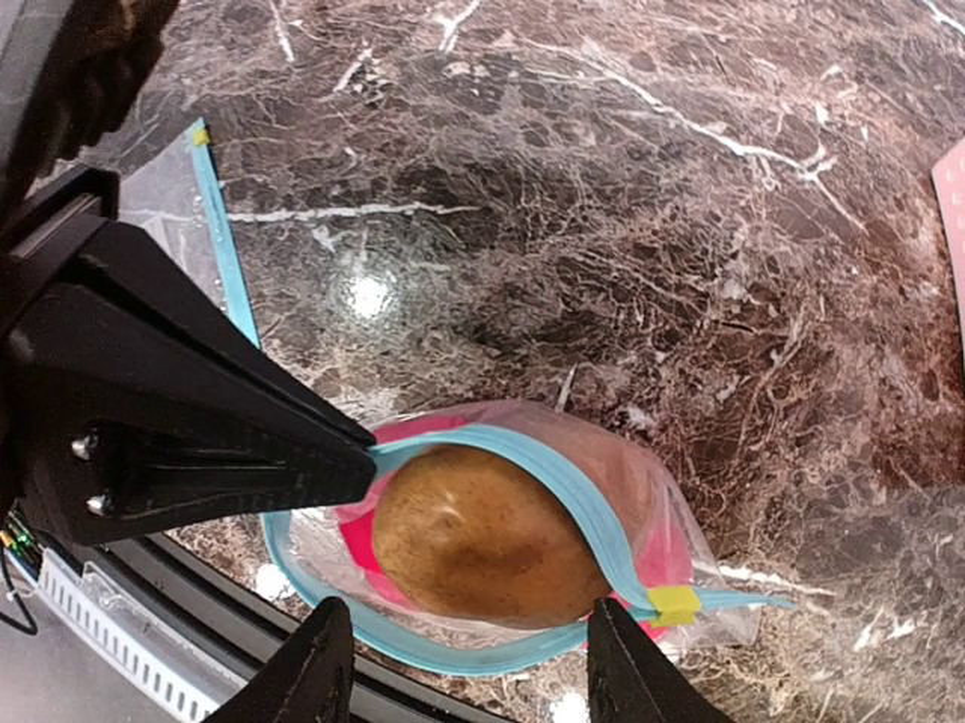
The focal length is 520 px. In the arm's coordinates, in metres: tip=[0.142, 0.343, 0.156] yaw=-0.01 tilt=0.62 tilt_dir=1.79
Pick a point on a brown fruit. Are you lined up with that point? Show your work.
Brown fruit: at (477, 543)
Going straight down, the gripper lands at: (484, 597)
Offset right in the image ~ 0.000 m
Offset up in the image ~ 0.014 m
Image right, in the arm's axes = (cos(yaw), sin(yaw)) = (cos(-0.01), sin(-0.01)) = (1.000, -0.010)
Image up, in the arm's axes = (-sin(yaw), cos(yaw)) = (0.010, 1.000)
Move = offset right * image right + offset up * image up = 0.000 * (1.000, -0.010) + 0.014 * (0.010, 1.000) = (0.000, 0.014) m
Target = tip + move = (0.142, 0.343) + (0.000, 0.014) = (0.142, 0.357) m
Distance to move = sqrt(0.000**2 + 0.014**2) = 0.014 m
Lined up (within 0.02 m)? 0.014 < 0.02, so yes
